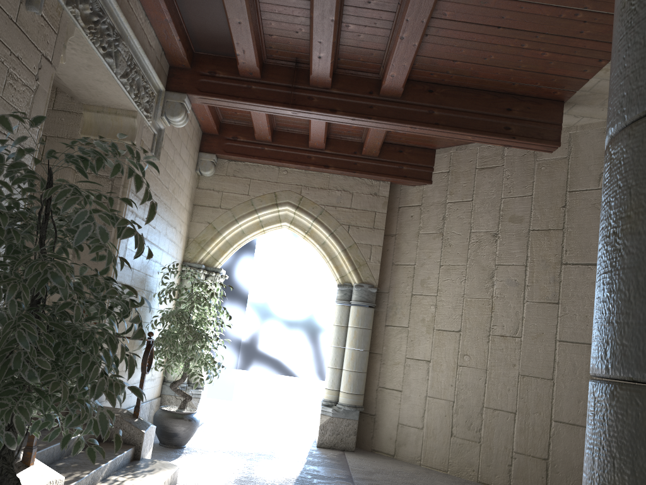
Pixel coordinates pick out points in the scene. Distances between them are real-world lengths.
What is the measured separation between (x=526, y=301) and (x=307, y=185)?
2606mm

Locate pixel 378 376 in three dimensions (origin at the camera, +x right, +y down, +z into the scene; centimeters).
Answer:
(60, 118, 611)

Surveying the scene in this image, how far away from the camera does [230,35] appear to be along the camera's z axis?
433 centimetres

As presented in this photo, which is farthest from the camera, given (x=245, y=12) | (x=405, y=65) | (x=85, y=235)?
(x=405, y=65)

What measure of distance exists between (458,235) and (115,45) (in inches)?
145

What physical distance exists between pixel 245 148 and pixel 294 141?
0.55m

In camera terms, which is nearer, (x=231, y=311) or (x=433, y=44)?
(x=433, y=44)

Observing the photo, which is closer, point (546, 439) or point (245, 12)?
point (245, 12)

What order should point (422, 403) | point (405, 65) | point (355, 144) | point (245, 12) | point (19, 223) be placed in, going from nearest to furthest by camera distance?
point (19, 223) → point (245, 12) → point (405, 65) → point (422, 403) → point (355, 144)

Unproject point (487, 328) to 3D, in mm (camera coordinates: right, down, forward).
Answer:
(1573, 575, 5349)

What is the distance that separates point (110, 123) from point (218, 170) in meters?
2.16

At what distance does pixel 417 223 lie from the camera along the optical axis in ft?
20.2

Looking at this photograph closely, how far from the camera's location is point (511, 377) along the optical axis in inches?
201

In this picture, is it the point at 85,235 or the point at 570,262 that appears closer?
the point at 85,235

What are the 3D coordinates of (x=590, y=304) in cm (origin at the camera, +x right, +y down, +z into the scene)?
(227, 30, 476)

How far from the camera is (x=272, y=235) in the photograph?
8015mm

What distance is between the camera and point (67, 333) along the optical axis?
1648mm

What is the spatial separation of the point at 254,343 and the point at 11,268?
6.35 metres

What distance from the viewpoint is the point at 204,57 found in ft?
15.3

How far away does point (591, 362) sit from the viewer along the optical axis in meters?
0.53

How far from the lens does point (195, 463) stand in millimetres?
4409

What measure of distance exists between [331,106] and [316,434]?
3627 mm

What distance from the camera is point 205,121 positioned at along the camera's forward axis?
227 inches
